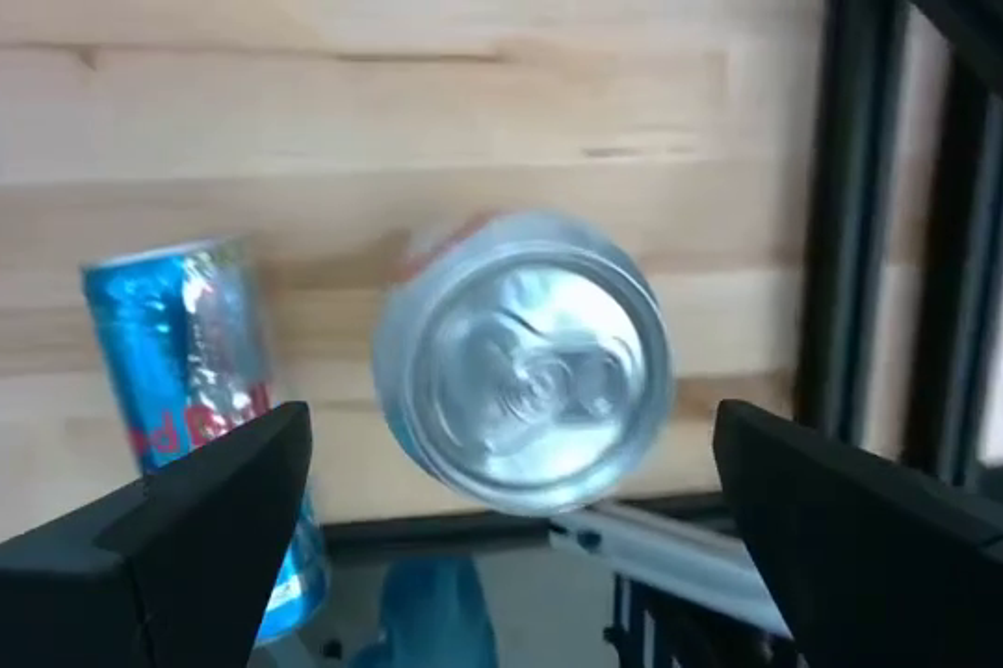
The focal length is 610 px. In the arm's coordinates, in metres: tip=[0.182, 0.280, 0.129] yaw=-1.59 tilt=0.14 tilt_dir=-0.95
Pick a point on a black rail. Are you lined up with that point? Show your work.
Black rail: pixel (860, 223)
Going straight down, the gripper lands at: (496, 370)
Error right in the picture: about 0.171 m
Error up in the picture: about 0.025 m
Picture right, in the arm's axes = (cos(yaw), sin(yaw)) = (cos(-1.59), sin(-1.59)) = (-0.019, -1.000)
Picture up, in the arm's axes = (-sin(yaw), cos(yaw)) = (1.000, -0.019)
Move = error right * picture right + error up * picture up = 0.171 * (-0.019, -1.000) + 0.025 * (1.000, -0.019) = (0.022, -0.171) m
New position = tip + move = (0.182, 0.280) + (0.022, -0.171) = (0.204, 0.109) m
Distance to move = sqrt(0.022^2 + (-0.171)^2) = 0.172 m
Lined up (within 0.02 m)? 0.172 >= 0.02, so no
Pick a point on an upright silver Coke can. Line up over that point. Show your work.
Upright silver Coke can: pixel (524, 379)
Going straight down, the gripper lands at: (496, 370)
Error right in the picture: about 0.007 m
Error up in the picture: about -0.002 m
Picture right, in the arm's axes = (cos(yaw), sin(yaw)) = (cos(-1.59), sin(-1.59)) = (-0.019, -1.000)
Picture up, in the arm's axes = (-sin(yaw), cos(yaw)) = (1.000, -0.019)
Move = error right * picture right + error up * picture up = 0.007 * (-0.019, -1.000) + (-0.002) * (1.000, -0.019) = (-0.002, -0.007) m
New position = tip + move = (0.182, 0.280) + (-0.002, -0.007) = (0.180, 0.273) m
Distance to move = sqrt((-0.002)^2 + (-0.007)^2) = 0.007 m
Lined up to begin with (within 0.02 m)? 0.007 < 0.02, so yes
